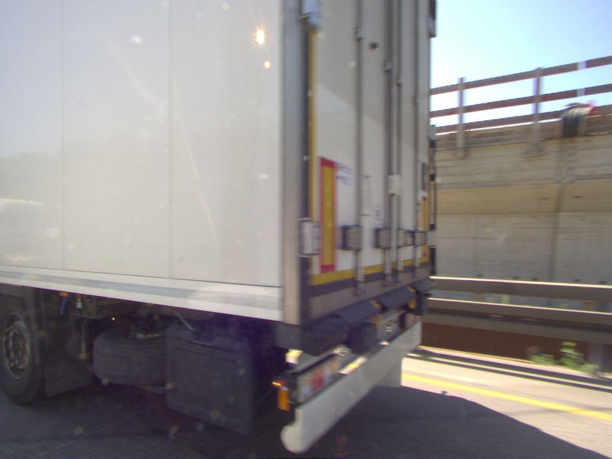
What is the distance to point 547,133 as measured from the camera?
7.76m

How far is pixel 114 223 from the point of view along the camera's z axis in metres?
2.42

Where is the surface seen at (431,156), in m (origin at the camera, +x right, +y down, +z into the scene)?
(0.92, -0.51, 2.77)

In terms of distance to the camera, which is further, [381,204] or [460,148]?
[460,148]

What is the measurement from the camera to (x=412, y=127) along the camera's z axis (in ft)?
7.86

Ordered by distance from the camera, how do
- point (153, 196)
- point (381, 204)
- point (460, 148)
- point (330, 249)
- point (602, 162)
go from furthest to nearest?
point (602, 162) → point (460, 148) → point (153, 196) → point (381, 204) → point (330, 249)

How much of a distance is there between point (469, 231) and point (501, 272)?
3.88ft

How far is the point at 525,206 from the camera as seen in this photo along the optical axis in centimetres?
858

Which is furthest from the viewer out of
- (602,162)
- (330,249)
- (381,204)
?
(602,162)

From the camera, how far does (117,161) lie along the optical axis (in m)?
2.43

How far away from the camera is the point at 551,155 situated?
772 cm

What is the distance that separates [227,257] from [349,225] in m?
0.70

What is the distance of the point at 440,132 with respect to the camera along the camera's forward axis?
3169mm

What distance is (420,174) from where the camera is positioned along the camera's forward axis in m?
2.48

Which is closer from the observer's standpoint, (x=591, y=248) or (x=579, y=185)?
(x=579, y=185)

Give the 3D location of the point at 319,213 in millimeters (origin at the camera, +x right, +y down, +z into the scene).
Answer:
(54, -61, 1478)

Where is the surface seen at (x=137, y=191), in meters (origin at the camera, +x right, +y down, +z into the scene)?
(-1.05, -0.23, 2.32)

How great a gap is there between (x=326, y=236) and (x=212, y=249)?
76 centimetres

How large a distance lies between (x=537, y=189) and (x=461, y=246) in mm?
5426

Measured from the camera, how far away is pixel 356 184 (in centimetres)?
158

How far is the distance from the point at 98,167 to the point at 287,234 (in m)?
1.65

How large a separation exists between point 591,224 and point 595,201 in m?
0.65

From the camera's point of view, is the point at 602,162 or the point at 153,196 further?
the point at 602,162
